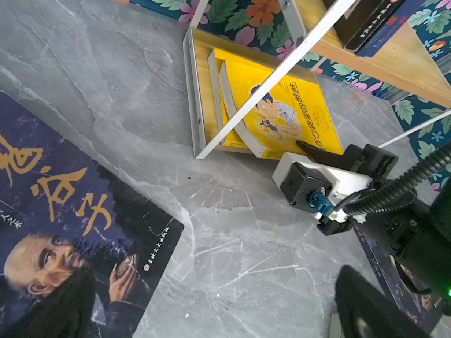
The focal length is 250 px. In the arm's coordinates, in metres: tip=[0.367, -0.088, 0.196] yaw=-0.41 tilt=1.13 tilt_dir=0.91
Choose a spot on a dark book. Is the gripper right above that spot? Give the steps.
Dark book: at (12, 222)
Spot straight below the gripper: (123, 306)
Error right in the image: about -0.101 m
Error up in the image: about 0.053 m
Image right, in the arm's axes = (cos(yaw), sin(yaw)) = (cos(-0.41), sin(-0.41)) = (0.917, -0.399)
Image up, in the arm's axes = (-sin(yaw), cos(yaw)) = (0.399, 0.917)
Move = error right * image right + error up * image up = -0.101 * (0.917, -0.399) + 0.053 * (0.399, 0.917) = (-0.071, 0.089) m
Target = tip + move = (0.367, -0.088) + (-0.071, 0.089) = (0.296, 0.001) m
Distance to move = sqrt((-0.071)^2 + 0.089^2) = 0.114 m
Lined up (within 0.02 m)? 0.114 >= 0.02, so no
